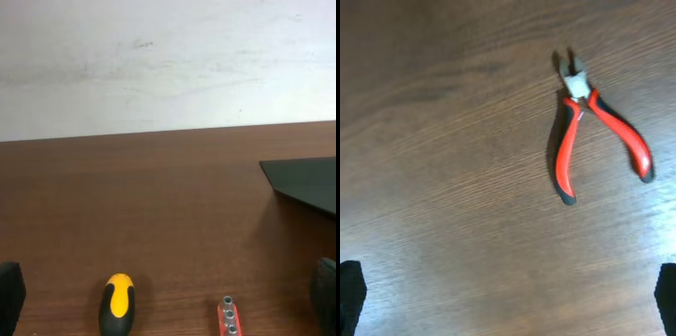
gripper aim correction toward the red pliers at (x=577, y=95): 46 mm to the right / 29 mm up
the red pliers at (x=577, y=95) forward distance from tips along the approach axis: 142 mm
